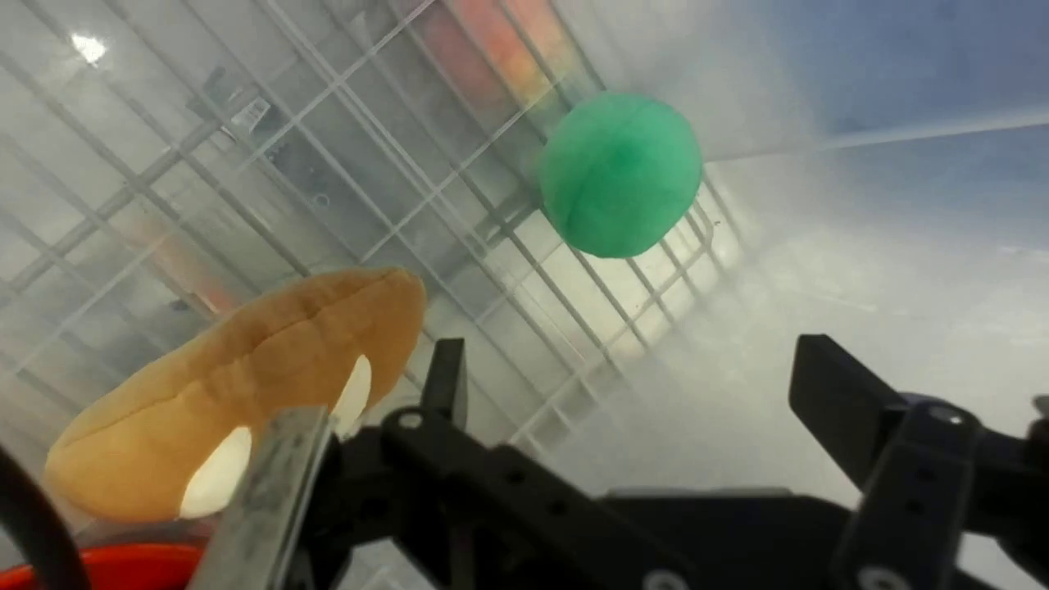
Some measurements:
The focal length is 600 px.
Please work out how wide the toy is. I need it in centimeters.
6.5 centimeters
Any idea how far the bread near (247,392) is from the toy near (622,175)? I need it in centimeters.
15.8 centimeters
